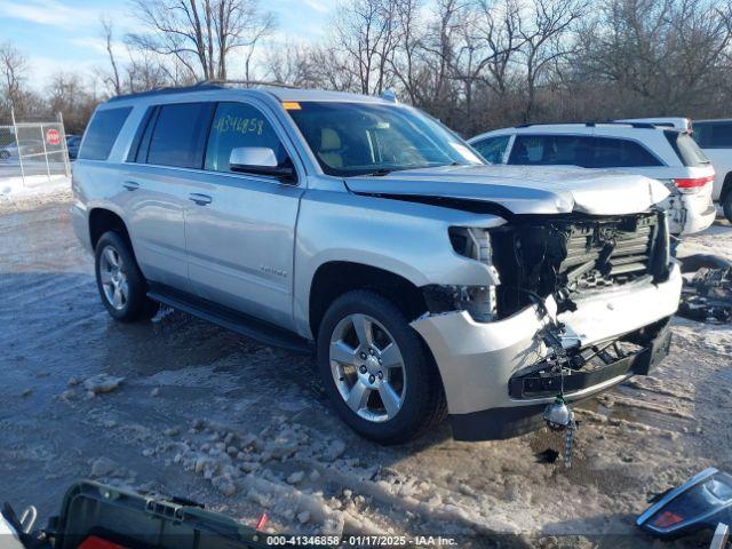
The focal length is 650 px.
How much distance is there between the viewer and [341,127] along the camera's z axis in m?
4.41

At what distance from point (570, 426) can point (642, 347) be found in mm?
949

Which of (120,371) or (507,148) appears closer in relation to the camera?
(120,371)

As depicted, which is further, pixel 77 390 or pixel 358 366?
pixel 77 390

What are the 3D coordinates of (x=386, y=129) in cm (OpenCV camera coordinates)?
(14, -103, 464)

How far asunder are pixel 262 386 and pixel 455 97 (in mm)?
32071

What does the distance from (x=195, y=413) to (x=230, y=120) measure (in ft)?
6.73

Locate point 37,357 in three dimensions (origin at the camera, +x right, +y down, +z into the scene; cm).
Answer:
(-262, 66, 516)

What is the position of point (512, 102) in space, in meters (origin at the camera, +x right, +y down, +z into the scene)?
(6.89, -8.07, 30.41)

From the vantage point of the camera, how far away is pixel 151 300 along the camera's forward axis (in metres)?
5.95

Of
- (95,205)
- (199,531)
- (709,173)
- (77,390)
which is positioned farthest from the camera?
(709,173)

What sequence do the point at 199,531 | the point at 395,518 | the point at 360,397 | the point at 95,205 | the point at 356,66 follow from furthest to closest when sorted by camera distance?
the point at 356,66 → the point at 95,205 → the point at 360,397 → the point at 395,518 → the point at 199,531

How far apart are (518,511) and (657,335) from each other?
1474 mm

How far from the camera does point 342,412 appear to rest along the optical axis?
3.74 metres

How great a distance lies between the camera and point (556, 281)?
3.24 meters

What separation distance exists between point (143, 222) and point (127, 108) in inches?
47.1

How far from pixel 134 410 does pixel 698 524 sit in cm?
323

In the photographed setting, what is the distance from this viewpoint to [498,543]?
2.81 m

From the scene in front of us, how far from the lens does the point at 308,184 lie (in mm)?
3908

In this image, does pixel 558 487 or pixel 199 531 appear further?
pixel 558 487

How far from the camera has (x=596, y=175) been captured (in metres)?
3.74

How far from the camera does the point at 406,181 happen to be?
3553 mm

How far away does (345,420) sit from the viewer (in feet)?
12.2
